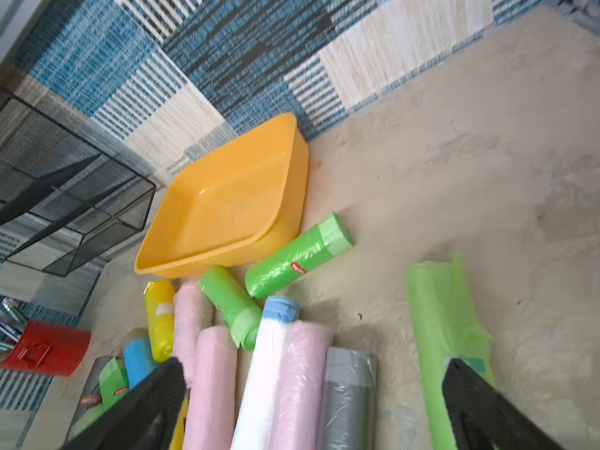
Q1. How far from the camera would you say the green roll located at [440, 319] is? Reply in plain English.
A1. About 201 mm.

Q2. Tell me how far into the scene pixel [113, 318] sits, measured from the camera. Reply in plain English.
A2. Around 633 mm.

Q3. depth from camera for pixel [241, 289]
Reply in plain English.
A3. It's 388 mm away.

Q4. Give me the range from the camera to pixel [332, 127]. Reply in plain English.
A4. I'd estimate 540 mm.

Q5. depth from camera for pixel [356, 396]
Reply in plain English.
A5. Somewhere near 224 mm.

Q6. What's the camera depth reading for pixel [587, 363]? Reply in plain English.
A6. I'd estimate 178 mm.

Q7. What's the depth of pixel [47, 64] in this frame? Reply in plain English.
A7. Depth: 469 mm.

